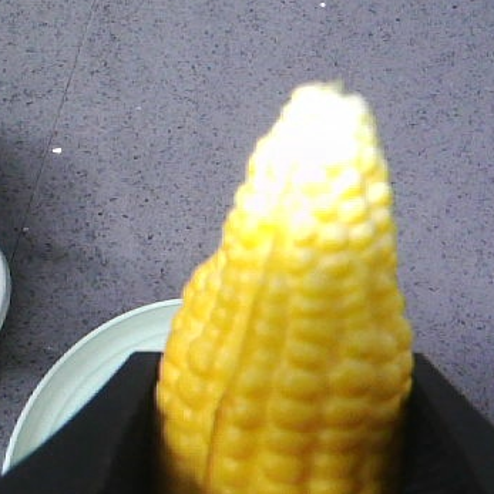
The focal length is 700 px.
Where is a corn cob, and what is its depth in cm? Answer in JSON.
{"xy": [285, 382], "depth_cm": 9.1}
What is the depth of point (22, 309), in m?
0.42
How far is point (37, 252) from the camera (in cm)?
42.9
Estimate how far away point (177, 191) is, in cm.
45.4
